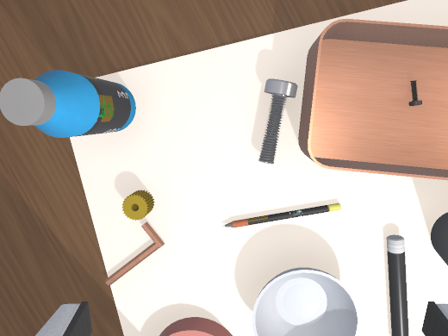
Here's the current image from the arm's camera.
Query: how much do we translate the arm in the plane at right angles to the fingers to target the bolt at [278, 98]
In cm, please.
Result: 3.6 cm to the right / 3.1 cm up.
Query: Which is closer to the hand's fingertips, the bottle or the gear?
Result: The bottle.
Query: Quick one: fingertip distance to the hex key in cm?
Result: ~28.5 cm.
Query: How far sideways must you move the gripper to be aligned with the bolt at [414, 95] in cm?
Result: 16.6 cm to the right.
